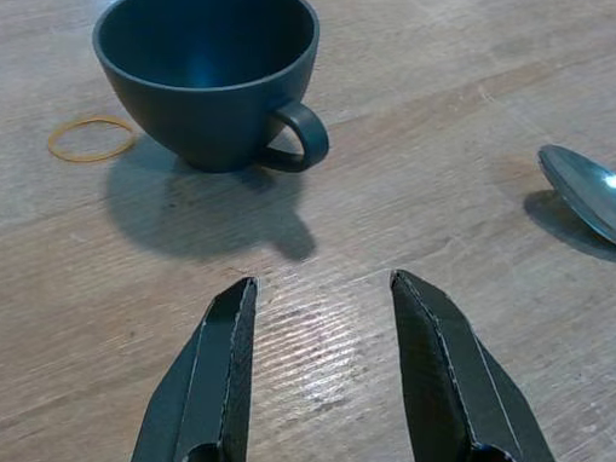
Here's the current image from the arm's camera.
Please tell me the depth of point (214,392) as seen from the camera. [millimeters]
71 mm
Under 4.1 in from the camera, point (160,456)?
yes
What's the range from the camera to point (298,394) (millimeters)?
171 mm
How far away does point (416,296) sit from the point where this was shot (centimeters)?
9.2 cm
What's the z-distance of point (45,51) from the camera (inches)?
11.9 in
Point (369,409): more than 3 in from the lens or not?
yes
